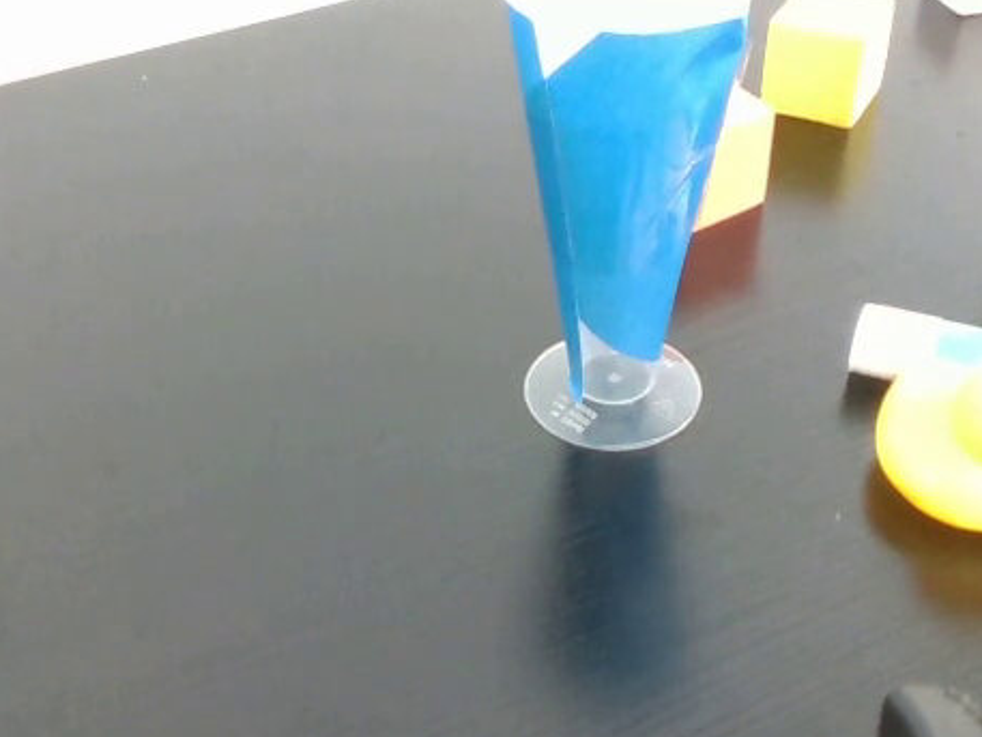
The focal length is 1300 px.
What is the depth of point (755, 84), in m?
0.519
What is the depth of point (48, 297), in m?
0.447
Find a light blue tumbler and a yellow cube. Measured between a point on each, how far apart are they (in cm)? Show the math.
Light blue tumbler: at (630, 18), depth: about 28.8 cm
Yellow cube: at (830, 33), depth: about 46.6 cm
Offset across the image: about 10.5 cm
Depth offset = 46.6 - 28.8 = 17.8 cm
Distance = sqrt(offset across the image^2 + depth offset^2) = sqrt(10.5^2 + 17.8^2) = 20.7 cm
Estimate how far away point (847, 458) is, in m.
0.364
